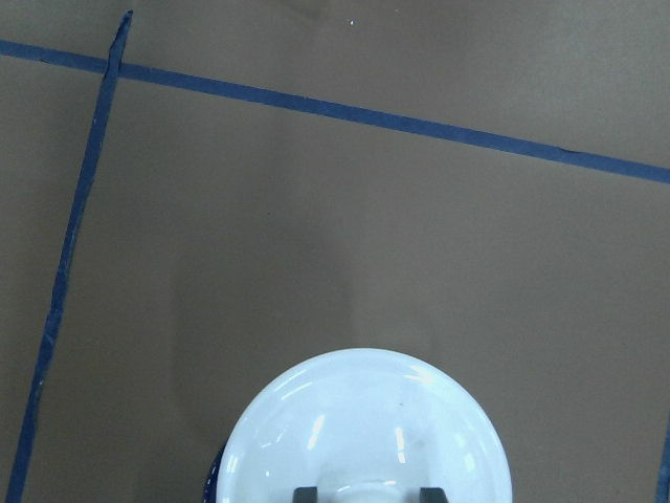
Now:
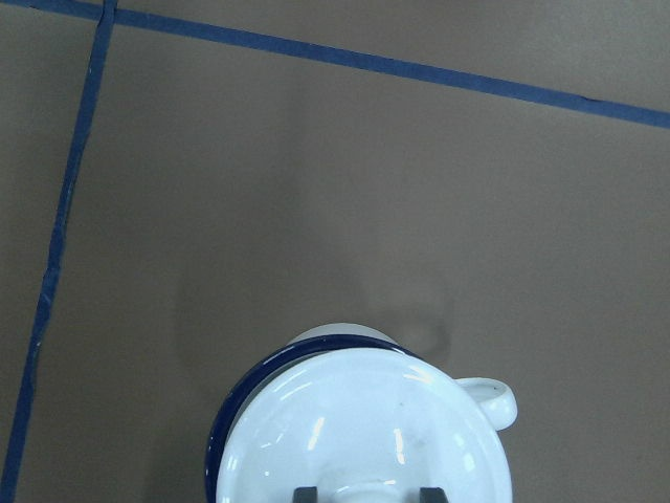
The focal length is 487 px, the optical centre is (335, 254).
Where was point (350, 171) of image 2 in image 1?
[341, 217]
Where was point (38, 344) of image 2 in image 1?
[40, 383]
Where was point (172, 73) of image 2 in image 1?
[173, 124]
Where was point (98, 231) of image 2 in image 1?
[101, 274]
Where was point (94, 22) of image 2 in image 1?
[100, 75]
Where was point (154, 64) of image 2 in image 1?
[156, 115]
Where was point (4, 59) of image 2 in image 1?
[13, 109]
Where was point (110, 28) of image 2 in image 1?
[114, 82]
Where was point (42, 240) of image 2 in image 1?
[46, 282]
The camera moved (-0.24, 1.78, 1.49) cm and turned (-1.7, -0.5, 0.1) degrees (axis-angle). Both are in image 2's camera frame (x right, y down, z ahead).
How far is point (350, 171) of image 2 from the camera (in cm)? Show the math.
Match in image 1: (341, 217)
Lens distortion: small
Without the rotation = (341, 217) rotated by (1.7, 0.5, -0.1) degrees = (345, 202)
Parallax in y = 202 − 171 = 31 px
Pixels from centre = 202 − 254 = -52 px
Depth = (focal length × move down − pixels from centre × move ahead) / parallax = (487 × 1.78 − (-52) × 1.49) / 31 = (866.86 − (-77.48)) / 31 = 944.34 / 31 = 30.5 cm
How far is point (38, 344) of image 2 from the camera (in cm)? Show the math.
Match in image 1: (40, 383)
Lens distortion: small
Without the rotation = (40, 383) rotated by (1.7, 0.5, -0.1) degrees = (48, 368)
Parallax in y = 368 − 344 = 24 px
Pixels from centre = 368 − 254 = 114 px
Depth = (focal length × move down − pixels from centre × move ahead) / parallax = (487 × 1.78 − 114 × 1.49) / 24 = (866.86 − 169.86) / 24 = 697 / 24 = 29.0 cm
